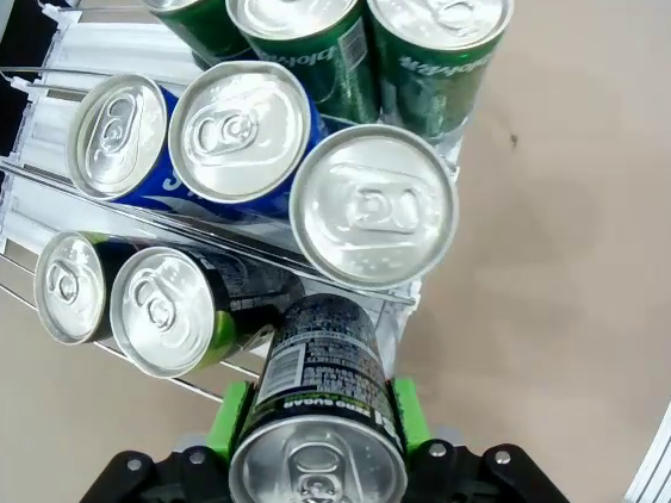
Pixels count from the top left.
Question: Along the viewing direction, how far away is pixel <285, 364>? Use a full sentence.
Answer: The distance between the camera and pixel <285, 364> comes out to 129 millimeters.

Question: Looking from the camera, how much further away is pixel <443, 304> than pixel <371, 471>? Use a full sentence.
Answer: With pixel <371, 471> set to zero depth, pixel <443, 304> sits at 163 millimeters.

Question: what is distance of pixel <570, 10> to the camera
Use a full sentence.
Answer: In camera coordinates, pixel <570, 10> has a depth of 255 millimeters.

